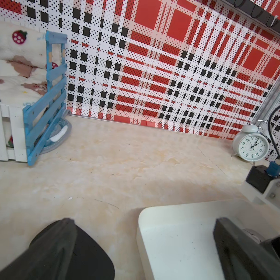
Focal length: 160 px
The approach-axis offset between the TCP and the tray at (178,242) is 9.9 cm.
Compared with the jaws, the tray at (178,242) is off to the right.
